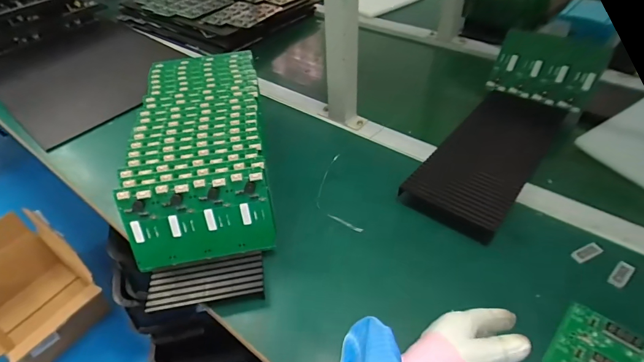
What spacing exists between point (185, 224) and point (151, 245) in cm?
5.4

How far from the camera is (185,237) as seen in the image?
18.95 inches

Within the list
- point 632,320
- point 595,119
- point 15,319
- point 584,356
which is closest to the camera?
point 584,356

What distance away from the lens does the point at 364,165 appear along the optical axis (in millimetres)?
624

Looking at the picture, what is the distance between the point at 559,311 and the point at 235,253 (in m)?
0.408

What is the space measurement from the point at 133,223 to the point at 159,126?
157 millimetres

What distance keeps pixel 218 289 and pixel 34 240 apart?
1.249 m

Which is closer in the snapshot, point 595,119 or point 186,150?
point 186,150

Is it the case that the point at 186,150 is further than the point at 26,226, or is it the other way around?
the point at 26,226

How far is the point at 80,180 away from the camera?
754 millimetres

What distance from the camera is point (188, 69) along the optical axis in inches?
26.10

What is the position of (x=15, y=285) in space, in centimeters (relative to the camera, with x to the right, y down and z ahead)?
(-108.5, 37.0, 130.4)

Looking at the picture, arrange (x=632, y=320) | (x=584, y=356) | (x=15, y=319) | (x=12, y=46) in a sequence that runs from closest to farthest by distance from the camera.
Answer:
(x=584, y=356) → (x=632, y=320) → (x=12, y=46) → (x=15, y=319)

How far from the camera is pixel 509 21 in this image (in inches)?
33.02

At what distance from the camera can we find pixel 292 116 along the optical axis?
73.8 centimetres

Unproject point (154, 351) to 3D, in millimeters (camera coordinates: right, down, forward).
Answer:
(-457, 464, 1004)

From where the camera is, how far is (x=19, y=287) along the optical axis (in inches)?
51.73

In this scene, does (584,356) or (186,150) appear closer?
(584,356)

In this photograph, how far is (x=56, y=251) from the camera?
1346 millimetres

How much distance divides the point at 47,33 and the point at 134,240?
97.7 cm

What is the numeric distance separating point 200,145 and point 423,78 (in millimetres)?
771

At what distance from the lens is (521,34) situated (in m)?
0.720

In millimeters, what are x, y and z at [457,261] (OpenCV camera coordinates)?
(186, 110, 504)
